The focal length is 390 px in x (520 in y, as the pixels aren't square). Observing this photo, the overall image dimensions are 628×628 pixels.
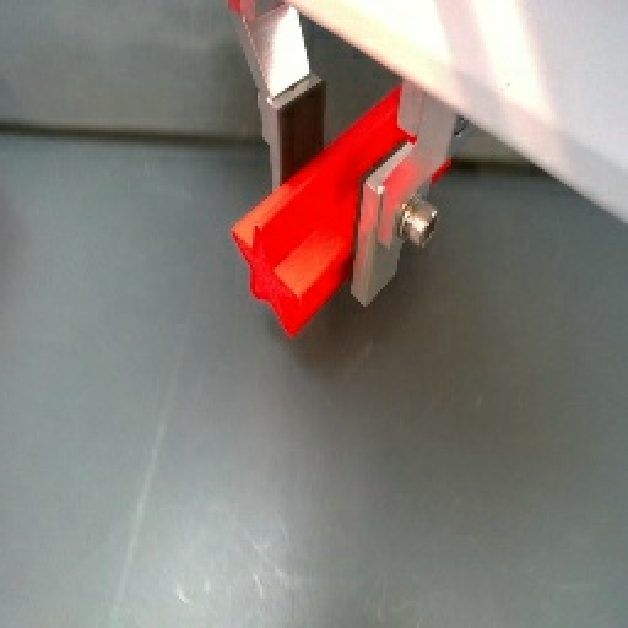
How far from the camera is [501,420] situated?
0.462 ft

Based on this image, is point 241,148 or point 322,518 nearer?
point 322,518

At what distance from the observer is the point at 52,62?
0.702ft

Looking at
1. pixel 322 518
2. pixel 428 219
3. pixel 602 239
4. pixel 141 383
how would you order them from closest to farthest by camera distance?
1. pixel 428 219
2. pixel 322 518
3. pixel 141 383
4. pixel 602 239

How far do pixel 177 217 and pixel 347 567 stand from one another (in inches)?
5.68

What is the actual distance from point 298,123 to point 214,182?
0.084 metres

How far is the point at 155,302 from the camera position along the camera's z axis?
17.0 cm

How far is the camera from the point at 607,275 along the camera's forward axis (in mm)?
169

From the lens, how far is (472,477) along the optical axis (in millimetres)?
132

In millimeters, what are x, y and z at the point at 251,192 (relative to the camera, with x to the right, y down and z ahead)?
(-29, -48, 199)

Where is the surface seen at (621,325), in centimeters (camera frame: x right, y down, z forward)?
(13.1, 0.3, 15.8)

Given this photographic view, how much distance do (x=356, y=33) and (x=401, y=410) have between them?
9.8cm

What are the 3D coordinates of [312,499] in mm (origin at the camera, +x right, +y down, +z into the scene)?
(2, 47, 130)

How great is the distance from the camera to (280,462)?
136 millimetres

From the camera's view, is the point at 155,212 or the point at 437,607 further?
the point at 155,212

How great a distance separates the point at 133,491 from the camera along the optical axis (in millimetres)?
133

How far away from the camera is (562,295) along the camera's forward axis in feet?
0.542

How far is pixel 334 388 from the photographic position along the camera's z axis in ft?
0.488

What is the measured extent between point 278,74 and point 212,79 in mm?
99

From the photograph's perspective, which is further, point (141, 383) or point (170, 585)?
point (141, 383)

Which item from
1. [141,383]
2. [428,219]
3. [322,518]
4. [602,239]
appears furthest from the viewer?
[602,239]

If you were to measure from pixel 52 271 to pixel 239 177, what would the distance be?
0.316 feet

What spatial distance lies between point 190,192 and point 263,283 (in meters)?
0.094
